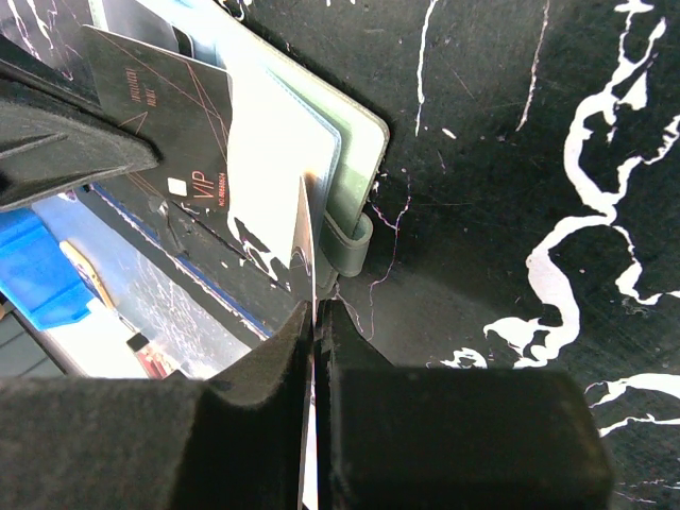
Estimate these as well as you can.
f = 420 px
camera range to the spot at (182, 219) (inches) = 11
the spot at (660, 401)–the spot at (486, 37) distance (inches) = 4
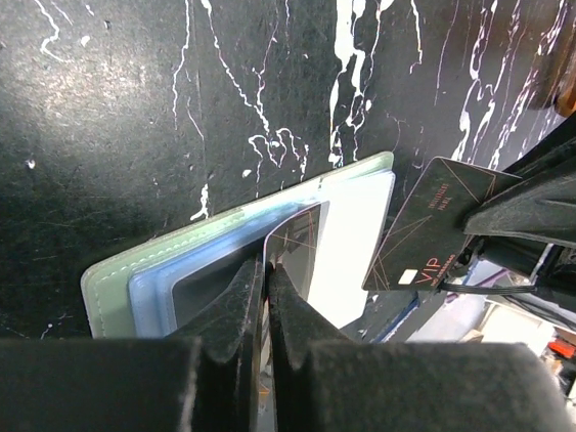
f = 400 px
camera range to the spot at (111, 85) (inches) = 4
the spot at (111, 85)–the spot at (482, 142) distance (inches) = 12
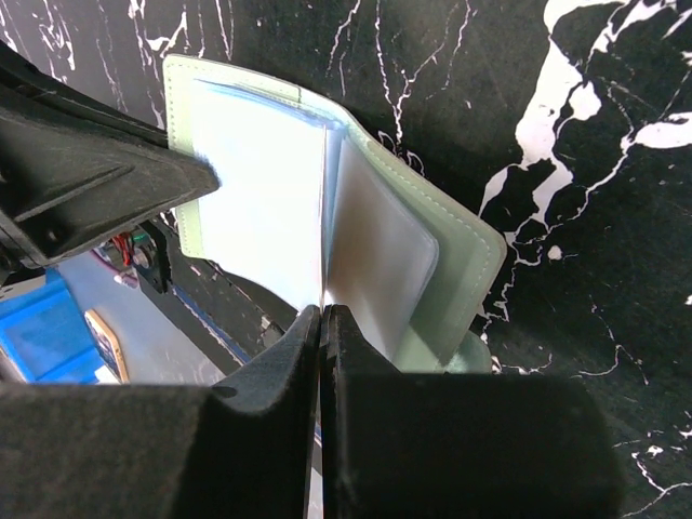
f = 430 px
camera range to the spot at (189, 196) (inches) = 8
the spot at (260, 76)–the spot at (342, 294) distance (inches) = 4
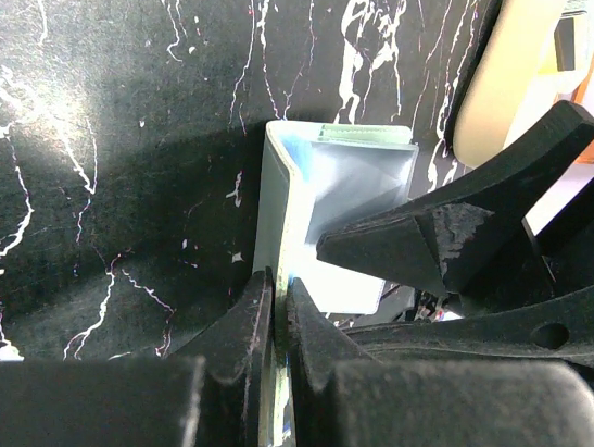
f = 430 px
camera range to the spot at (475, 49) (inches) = 12
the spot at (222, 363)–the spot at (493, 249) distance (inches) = 6
